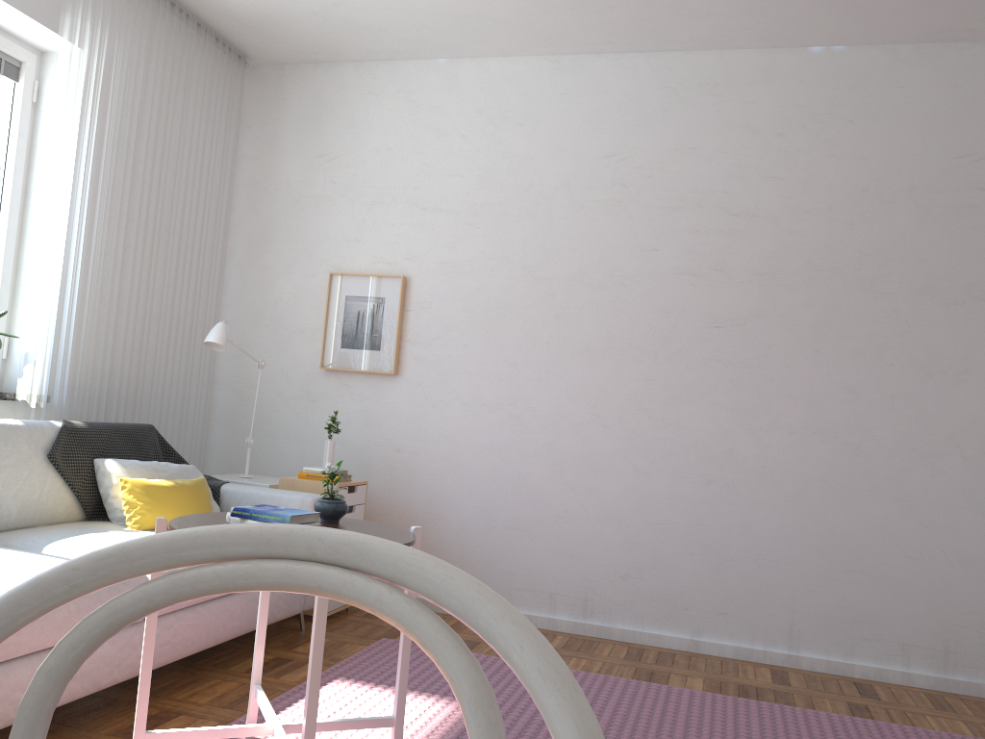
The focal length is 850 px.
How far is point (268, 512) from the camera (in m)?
2.124
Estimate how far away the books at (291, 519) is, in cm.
215.6
